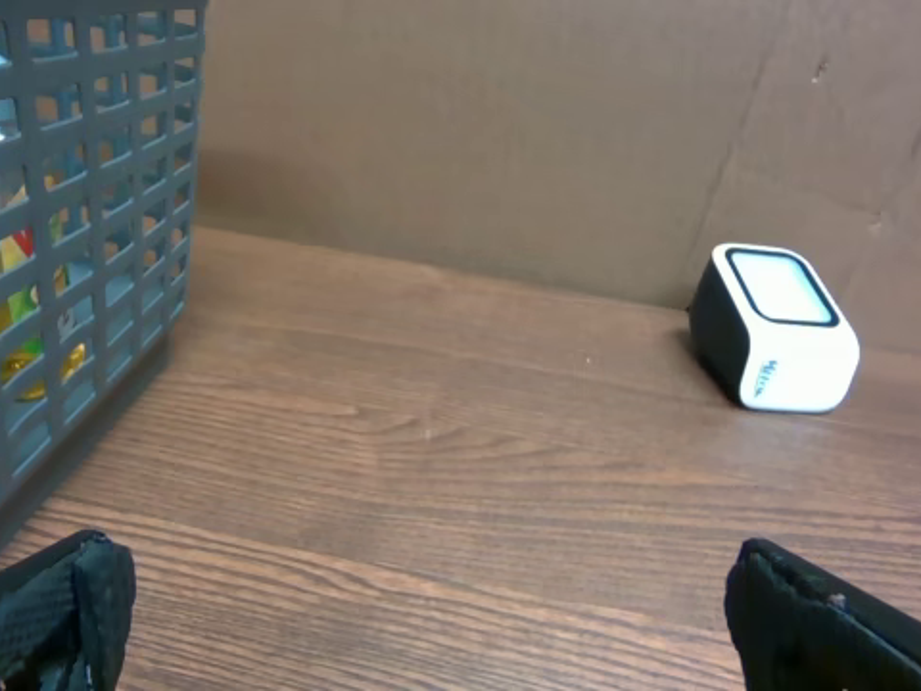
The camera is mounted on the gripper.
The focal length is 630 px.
Before grasping the basket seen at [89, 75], should you move the gripper right? Reply YES or NO. -> NO
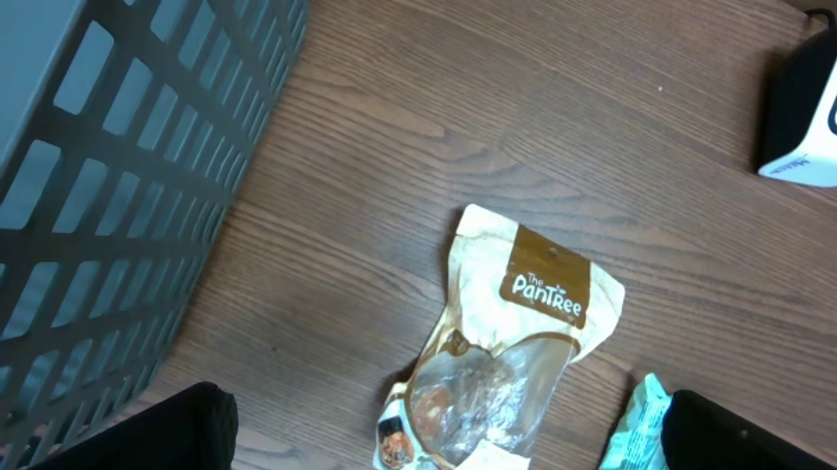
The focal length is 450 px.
Before grasping the white barcode scanner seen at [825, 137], should you move the gripper right? Reply YES or NO. -> YES
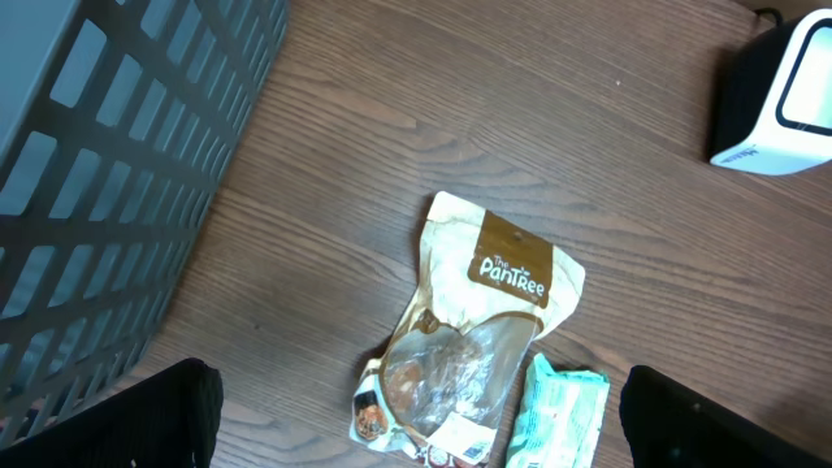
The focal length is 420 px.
Before grasping the snack pouch seen at [501, 281], should you move the gripper right? Reply YES or NO. -> YES
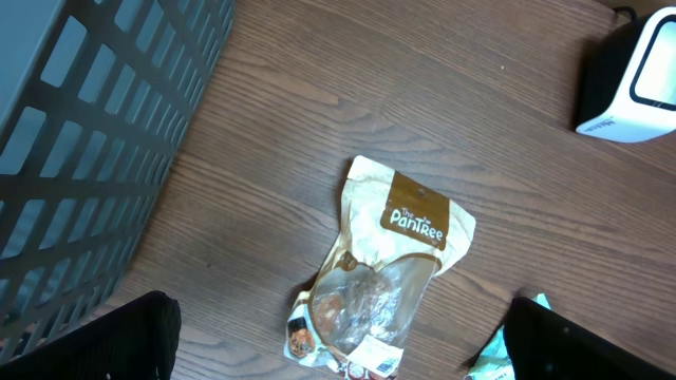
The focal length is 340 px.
Before grasping the snack bag seen at [407, 228], should you move the gripper right? Reply YES or NO. -> YES
